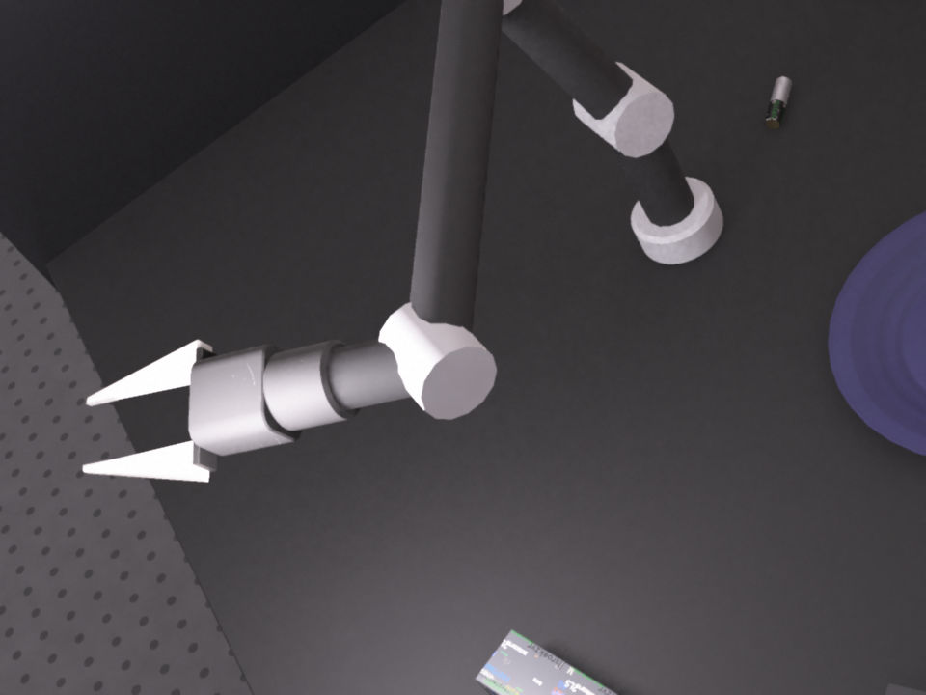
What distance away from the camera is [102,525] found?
2711 mm

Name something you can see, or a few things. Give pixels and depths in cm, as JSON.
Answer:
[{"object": "battery", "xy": [777, 102], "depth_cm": 138.1}]

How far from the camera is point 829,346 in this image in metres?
1.197

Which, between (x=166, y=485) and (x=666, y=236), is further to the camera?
(x=166, y=485)

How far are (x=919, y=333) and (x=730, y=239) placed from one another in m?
0.200

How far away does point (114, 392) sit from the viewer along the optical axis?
3.774 ft

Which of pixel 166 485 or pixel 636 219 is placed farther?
pixel 166 485

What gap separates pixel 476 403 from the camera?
3.365 feet

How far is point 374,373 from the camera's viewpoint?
1025 mm

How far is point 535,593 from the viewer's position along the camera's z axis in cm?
119.9

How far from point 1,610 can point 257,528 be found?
58.90 inches

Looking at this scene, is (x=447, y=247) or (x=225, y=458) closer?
(x=447, y=247)

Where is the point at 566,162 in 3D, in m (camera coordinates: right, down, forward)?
(0.097, -0.172, 1.468)

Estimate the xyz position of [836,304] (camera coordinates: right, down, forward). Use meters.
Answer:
(0.289, -0.033, 1.217)

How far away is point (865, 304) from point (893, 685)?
320mm

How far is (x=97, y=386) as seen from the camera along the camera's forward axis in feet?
9.628

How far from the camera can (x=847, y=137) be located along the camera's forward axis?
1.342 m

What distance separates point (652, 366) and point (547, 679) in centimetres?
29.6
